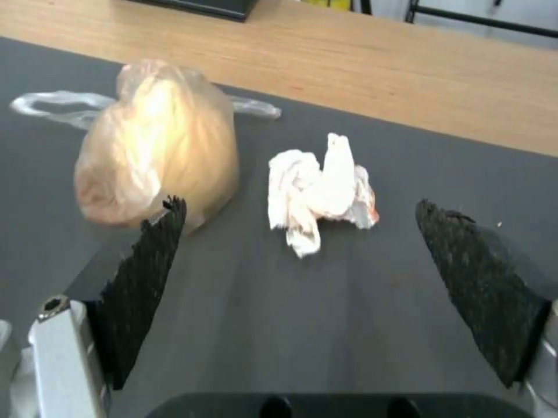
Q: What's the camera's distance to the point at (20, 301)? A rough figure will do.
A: 0.14 m
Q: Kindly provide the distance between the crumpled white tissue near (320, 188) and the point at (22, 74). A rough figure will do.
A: 0.28 m
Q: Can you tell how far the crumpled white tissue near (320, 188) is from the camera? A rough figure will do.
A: 0.17 m
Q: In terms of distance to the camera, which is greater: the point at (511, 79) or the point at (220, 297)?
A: The point at (511, 79)
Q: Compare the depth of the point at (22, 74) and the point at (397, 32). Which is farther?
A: The point at (397, 32)
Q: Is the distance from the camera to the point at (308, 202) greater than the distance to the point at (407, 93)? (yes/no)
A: No
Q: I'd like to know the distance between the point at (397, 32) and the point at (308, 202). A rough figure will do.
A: 0.37 m
